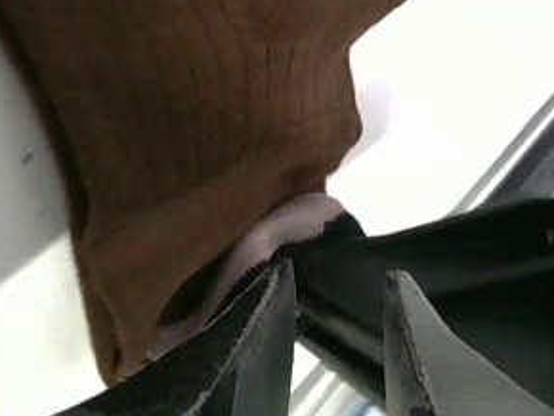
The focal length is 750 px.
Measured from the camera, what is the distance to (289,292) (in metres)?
0.147

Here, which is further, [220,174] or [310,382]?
[310,382]

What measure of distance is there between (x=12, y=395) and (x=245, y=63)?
87 millimetres

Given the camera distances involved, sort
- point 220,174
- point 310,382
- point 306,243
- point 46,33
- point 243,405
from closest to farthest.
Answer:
point 243,405 → point 46,33 → point 220,174 → point 306,243 → point 310,382

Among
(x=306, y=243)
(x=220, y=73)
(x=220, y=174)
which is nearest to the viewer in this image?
(x=220, y=73)

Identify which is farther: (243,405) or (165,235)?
(165,235)

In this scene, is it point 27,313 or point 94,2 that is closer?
point 94,2

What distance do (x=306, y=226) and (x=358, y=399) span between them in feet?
0.615

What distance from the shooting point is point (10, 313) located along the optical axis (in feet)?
0.509

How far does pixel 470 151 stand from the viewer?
34.5cm

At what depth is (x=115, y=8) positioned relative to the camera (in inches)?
5.20

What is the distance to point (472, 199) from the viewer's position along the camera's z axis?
1.229 feet

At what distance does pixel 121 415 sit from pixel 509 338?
0.112 m

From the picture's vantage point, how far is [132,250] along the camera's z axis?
166mm

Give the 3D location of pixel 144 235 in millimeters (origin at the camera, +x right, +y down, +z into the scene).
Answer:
(-28, 6, 167)

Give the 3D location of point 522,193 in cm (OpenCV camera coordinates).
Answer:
(14.1, -0.8, 41.7)

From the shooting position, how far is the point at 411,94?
0.856ft

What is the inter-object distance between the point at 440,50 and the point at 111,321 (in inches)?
6.06

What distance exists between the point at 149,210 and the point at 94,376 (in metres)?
0.050

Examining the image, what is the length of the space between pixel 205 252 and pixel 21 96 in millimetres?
63

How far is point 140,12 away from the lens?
136mm

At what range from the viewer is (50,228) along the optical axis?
0.153m

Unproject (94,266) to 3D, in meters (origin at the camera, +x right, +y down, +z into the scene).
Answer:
(-0.038, 0.012, 0.162)
